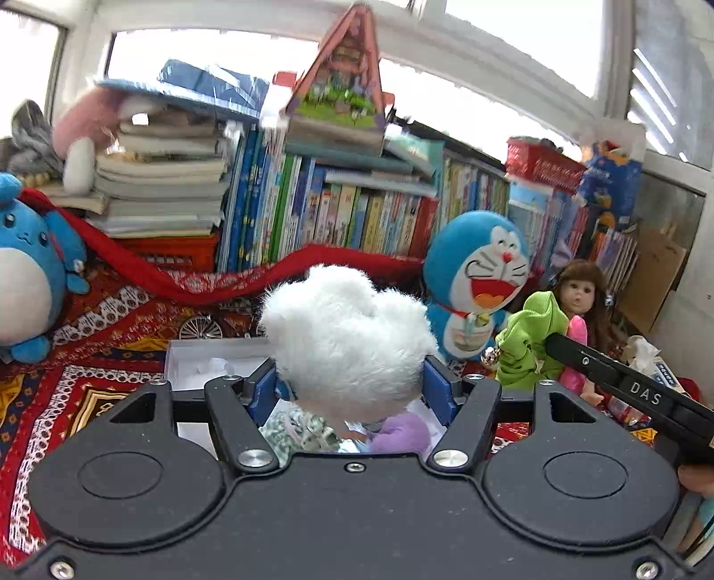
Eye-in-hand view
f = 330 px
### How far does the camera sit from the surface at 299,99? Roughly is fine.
The surface at 299,99 sits about 49 cm away.

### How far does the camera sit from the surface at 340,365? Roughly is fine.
The surface at 340,365 sits about 13 cm away.

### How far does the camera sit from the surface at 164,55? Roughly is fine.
The surface at 164,55 sits about 48 cm away.

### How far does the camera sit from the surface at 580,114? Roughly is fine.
The surface at 580,114 sits about 73 cm away.

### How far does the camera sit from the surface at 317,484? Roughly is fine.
The surface at 317,484 sits about 5 cm away.

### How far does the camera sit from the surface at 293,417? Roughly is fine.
The surface at 293,417 sits about 28 cm away.

